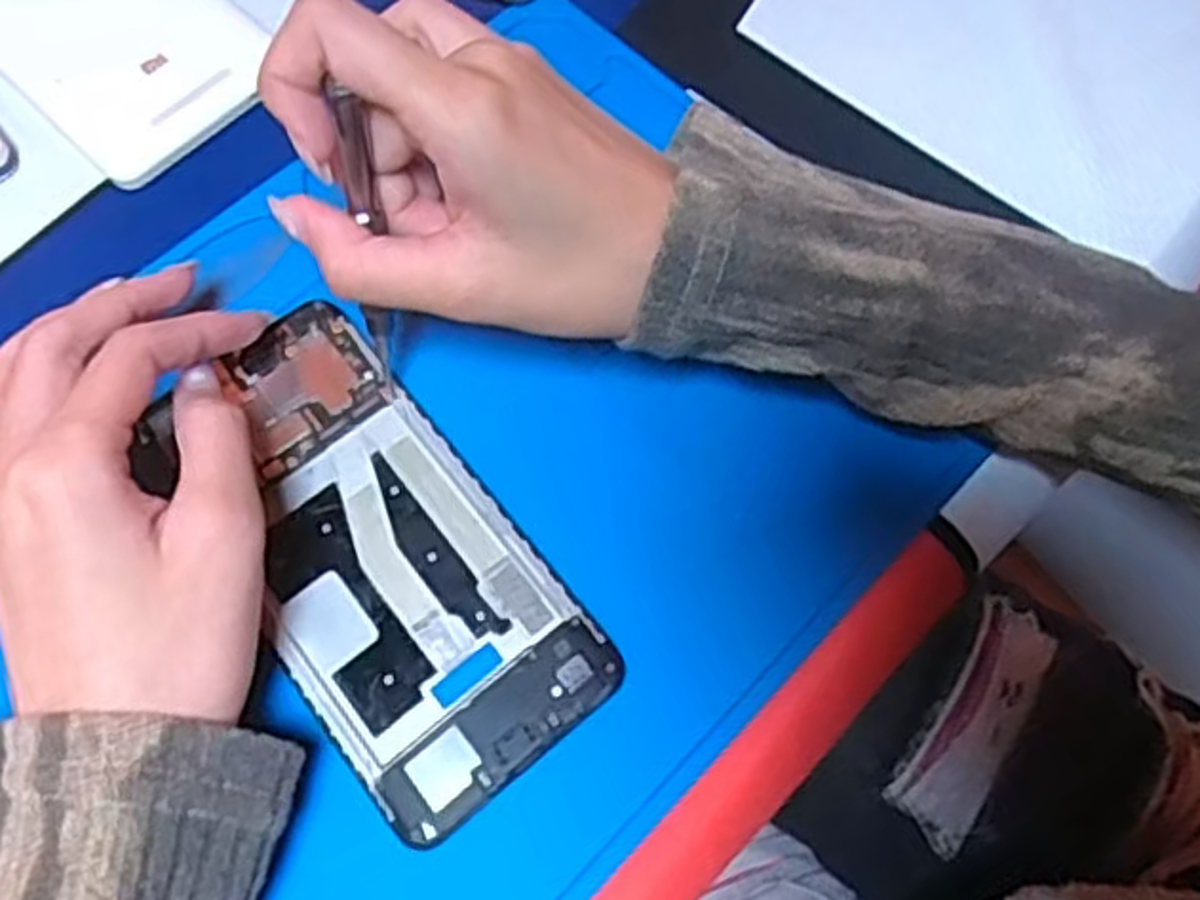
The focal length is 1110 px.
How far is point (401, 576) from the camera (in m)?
0.310
